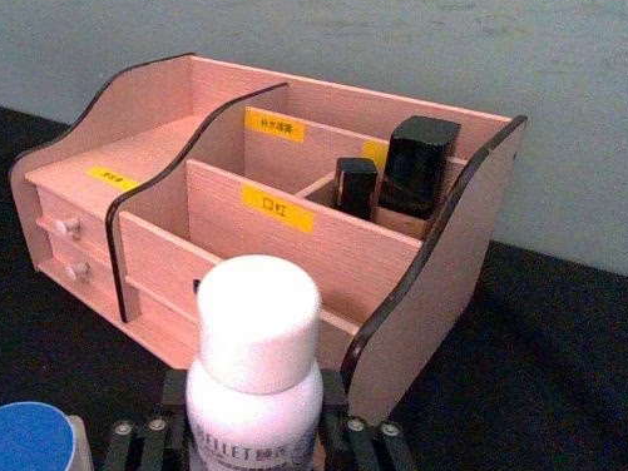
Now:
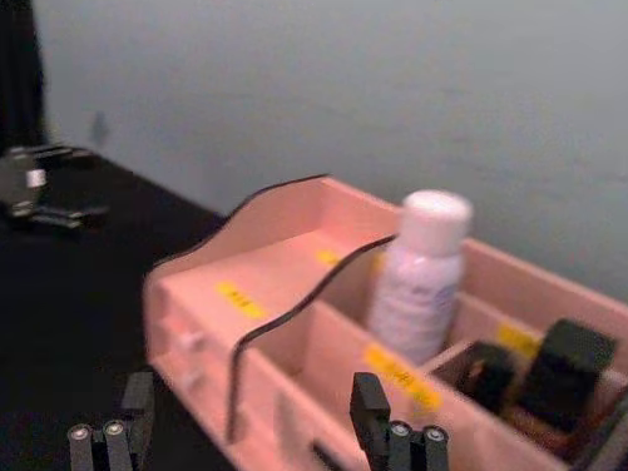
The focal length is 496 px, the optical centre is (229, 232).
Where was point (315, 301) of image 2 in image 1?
[187, 159]
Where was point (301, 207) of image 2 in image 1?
[171, 88]
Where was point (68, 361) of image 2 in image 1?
out of view
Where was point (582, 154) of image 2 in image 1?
out of view
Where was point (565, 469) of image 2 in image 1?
[423, 242]
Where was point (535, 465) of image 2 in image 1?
[400, 249]
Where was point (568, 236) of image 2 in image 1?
[425, 76]
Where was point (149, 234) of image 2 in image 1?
hidden
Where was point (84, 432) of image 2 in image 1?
on the gripper
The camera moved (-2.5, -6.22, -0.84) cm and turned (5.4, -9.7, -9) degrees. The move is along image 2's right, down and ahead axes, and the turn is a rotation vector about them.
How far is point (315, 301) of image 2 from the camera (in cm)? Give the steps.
Match in image 1: (187, 159)
Lens distortion: small
Corrected for the turn = (187, 159) rotated by (-5.4, 9.7, 9) degrees = (279, 207)
Disparity in y = 207 - 301 = -94 px
Pixels from centre = 207 - 232 = -25 px
Depth = (focal length × move down - pixels from centre × move ahead) / disparity = (496 × (-6.22) - (-25) × (-0.84)) / (-94) = (-3085.12 - 21) / (-94) = -3106.12 / (-94) = 33.0 cm
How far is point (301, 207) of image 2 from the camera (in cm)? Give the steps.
Match in image 1: (171, 88)
Lens distortion: small
Corrected for the turn = (171, 88) rotated by (-5.4, 9.7, 9) degrees = (274, 137)
Disparity in y = 137 - 207 = -70 px
Pixels from centre = 137 - 232 = -95 px
Depth = (focal length × move down - pixels from centre × move ahead) / disparity = (496 × (-6.22) - (-95) × (-0.84)) / (-70) = (-3085.12 - 79.8) / (-70) = -3164.92 / (-70) = 45.2 cm
